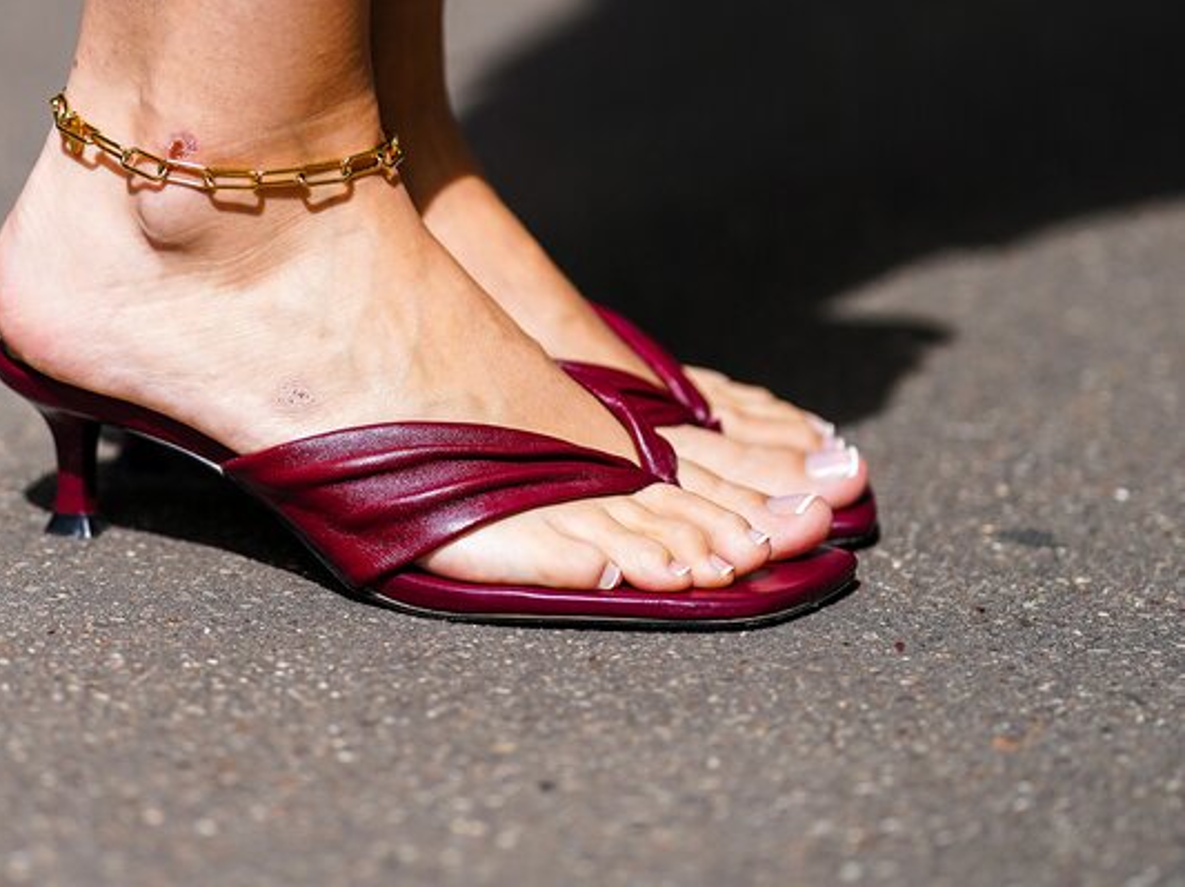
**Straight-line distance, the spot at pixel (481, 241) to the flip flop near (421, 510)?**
0.136 metres

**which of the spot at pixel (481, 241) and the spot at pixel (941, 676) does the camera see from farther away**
the spot at pixel (481, 241)

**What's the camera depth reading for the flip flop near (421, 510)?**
0.912 metres

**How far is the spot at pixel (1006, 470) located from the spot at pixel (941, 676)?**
0.186 metres

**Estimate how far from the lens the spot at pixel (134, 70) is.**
0.923 metres

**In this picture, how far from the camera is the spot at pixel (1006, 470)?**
1.059 metres

